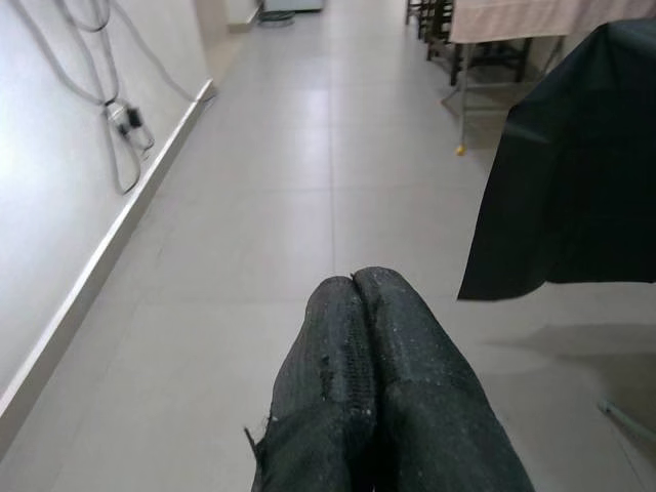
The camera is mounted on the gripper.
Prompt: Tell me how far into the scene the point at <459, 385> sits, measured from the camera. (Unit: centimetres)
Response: Relative to the camera, the point at <459, 385> sits at a depth of 6.4 cm.

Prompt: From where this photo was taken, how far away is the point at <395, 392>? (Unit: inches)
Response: From the viewpoint of this photo, the point at <395, 392> is 2.5 in away.

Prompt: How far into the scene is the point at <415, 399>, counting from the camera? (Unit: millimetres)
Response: The point at <415, 399> lies at roughly 61 mm from the camera.

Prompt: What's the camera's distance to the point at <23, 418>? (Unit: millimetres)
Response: The z-distance from the camera to the point at <23, 418> is 849 mm.

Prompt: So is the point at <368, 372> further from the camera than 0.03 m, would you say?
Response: Yep.

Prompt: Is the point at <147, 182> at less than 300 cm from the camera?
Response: Yep.

